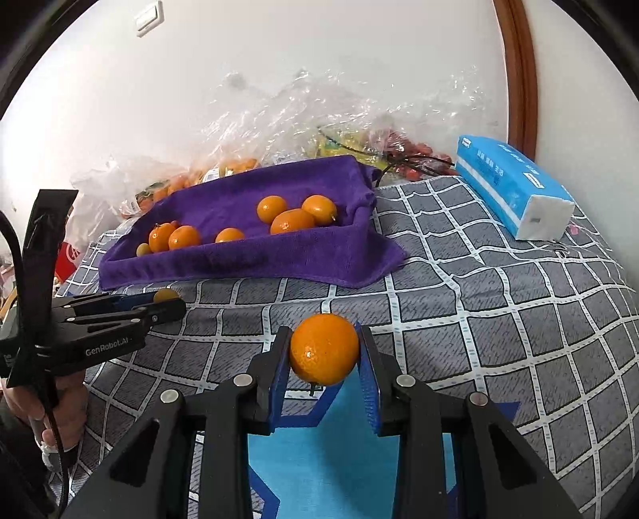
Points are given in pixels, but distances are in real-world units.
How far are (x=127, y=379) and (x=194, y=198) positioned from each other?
323 millimetres

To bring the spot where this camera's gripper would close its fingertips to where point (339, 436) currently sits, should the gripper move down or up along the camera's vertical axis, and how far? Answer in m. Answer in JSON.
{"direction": "down", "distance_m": 0.048}

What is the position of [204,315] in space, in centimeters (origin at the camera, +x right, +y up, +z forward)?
(-9.9, -3.6, 18.4)

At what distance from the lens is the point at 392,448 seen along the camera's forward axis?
3.74 inches

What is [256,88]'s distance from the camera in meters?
0.341

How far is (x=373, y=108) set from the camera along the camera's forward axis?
0.311 m

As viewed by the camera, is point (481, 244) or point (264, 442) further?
point (481, 244)

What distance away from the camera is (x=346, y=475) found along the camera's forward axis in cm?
8.8

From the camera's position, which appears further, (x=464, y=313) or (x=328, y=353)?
(x=464, y=313)

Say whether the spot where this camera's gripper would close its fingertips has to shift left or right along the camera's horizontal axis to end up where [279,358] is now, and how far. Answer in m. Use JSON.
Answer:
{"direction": "left", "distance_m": 0.018}

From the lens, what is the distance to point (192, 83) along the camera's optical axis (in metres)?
0.363

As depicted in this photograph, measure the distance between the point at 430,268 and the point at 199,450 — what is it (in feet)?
0.678

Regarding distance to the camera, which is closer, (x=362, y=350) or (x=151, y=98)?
(x=362, y=350)

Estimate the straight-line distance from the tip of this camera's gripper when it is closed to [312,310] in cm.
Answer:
3.2

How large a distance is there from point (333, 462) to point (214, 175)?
0.480 metres

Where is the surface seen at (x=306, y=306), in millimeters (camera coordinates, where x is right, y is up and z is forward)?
(-11, -23, 160)

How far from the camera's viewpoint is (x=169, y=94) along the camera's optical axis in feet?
1.220

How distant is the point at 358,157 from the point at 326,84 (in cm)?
13.4

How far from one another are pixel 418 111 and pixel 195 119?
1.530ft

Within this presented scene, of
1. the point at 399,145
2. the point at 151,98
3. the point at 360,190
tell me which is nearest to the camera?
the point at 360,190

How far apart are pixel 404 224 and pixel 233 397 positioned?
216 millimetres

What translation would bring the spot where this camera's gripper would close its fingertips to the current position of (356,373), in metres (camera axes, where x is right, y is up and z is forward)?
(0.018, -0.022, 0.004)

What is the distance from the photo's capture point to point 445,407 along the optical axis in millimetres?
62

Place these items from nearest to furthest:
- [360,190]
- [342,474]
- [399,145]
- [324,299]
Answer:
[342,474] → [324,299] → [360,190] → [399,145]

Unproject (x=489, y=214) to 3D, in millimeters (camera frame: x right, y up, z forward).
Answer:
(172, 59, 210)

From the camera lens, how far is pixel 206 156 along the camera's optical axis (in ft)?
1.388

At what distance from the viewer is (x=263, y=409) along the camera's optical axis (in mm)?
64
